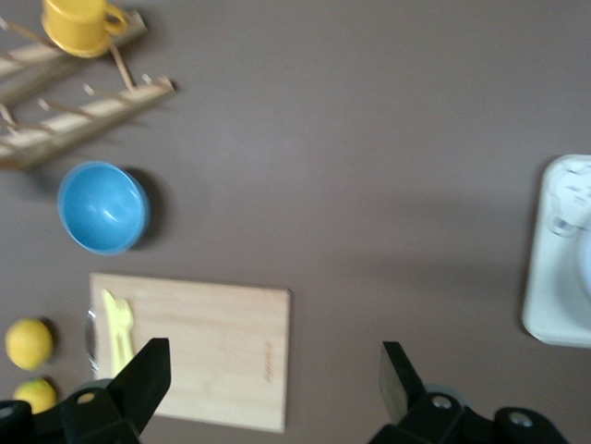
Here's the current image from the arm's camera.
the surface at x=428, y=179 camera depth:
20 inches
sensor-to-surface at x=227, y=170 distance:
22 inches
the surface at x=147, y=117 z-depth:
22 inches
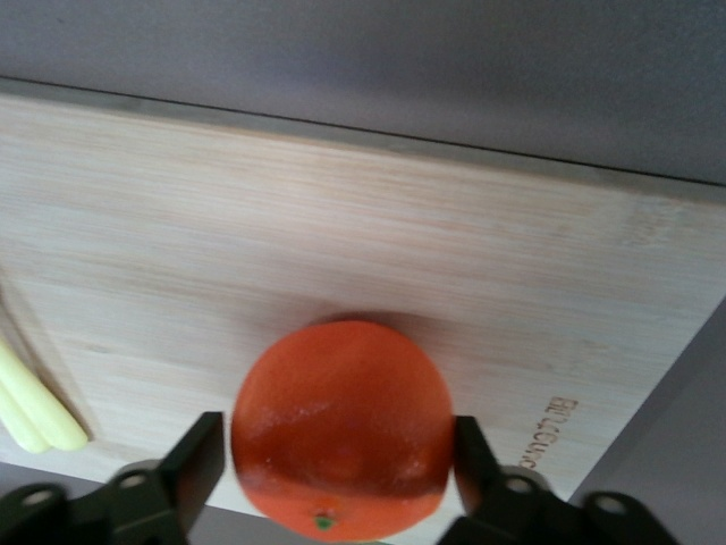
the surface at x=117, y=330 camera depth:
7 inches
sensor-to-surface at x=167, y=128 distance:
5 inches
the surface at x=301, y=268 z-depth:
6 inches
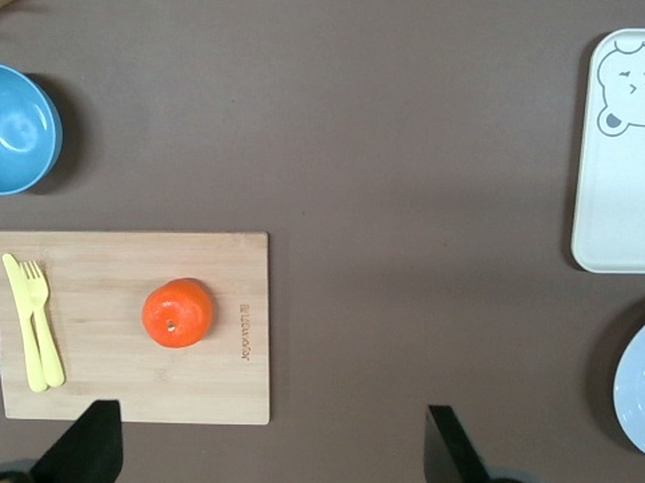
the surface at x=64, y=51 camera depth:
22 inches
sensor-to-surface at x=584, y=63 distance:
22 inches
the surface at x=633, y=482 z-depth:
26 inches
